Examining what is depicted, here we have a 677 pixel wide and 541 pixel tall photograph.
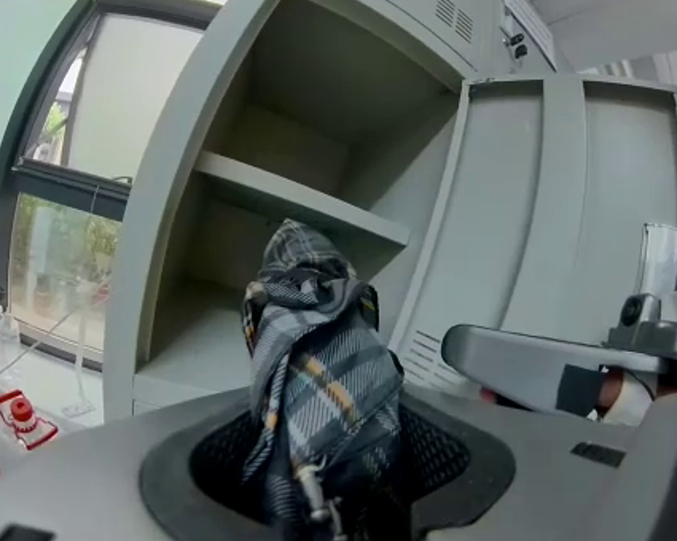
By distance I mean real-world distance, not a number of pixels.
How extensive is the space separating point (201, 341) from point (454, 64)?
47.4 centimetres

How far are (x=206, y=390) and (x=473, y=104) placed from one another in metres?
0.440

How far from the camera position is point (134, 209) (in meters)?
0.142

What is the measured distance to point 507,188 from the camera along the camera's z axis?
21.3 centimetres

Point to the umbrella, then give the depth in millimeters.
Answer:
(325, 395), 70 millimeters

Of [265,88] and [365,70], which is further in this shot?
[265,88]

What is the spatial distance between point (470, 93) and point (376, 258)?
261mm

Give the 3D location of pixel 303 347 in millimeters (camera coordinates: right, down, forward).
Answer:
(-12, 26, 78)

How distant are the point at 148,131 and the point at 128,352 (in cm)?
102.8

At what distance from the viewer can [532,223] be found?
185mm

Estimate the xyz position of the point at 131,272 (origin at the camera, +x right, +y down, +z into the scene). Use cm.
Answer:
(-15.9, 0.2, 14.9)

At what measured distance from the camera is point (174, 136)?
144mm

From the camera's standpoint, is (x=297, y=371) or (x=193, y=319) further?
(x=193, y=319)

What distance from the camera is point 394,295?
305 mm

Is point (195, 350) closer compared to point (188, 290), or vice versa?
point (195, 350)

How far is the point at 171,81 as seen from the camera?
69.6 centimetres

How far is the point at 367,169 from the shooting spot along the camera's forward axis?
478 mm

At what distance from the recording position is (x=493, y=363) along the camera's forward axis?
10.2 cm
